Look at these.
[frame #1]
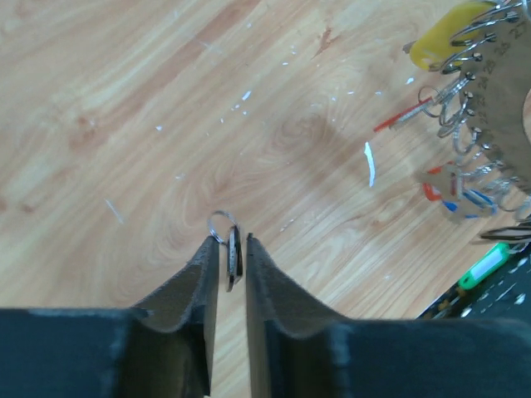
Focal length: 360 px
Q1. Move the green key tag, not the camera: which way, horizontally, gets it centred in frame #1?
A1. left

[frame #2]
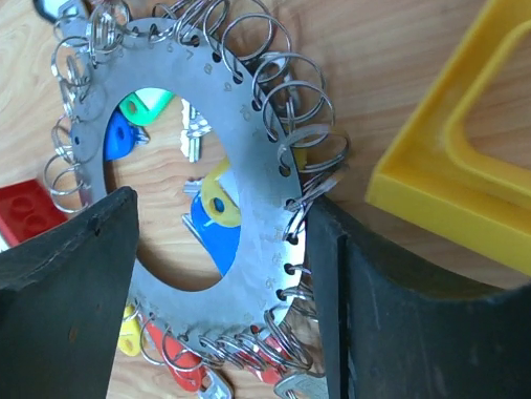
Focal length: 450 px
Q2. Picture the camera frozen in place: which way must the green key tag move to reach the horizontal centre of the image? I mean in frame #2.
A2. right

